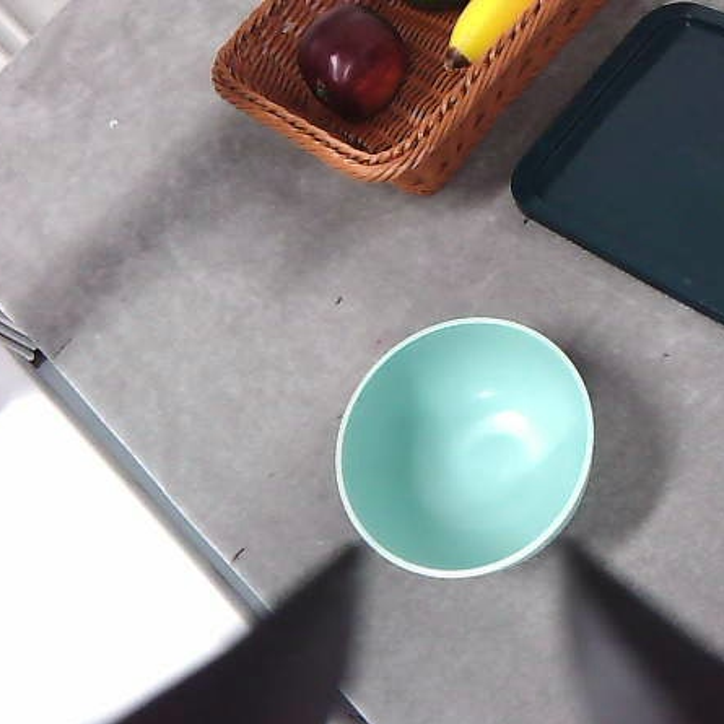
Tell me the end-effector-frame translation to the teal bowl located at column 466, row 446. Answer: right: 0.4 cm, down: 9.4 cm, forward: 24.0 cm
